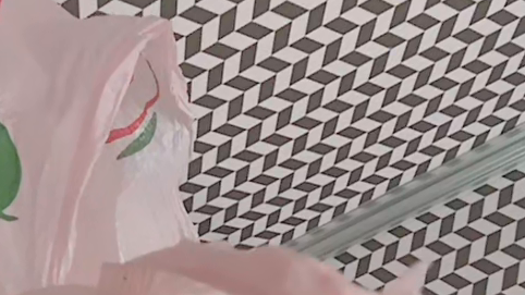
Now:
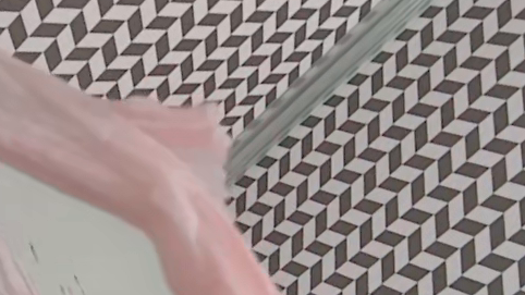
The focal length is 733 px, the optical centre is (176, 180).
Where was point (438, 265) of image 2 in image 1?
out of view
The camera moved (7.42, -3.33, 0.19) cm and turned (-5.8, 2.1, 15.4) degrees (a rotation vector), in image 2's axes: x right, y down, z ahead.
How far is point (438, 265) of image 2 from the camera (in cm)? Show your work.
In image 1: out of view, so can't triangulate
Depth ≈ 86.5 cm
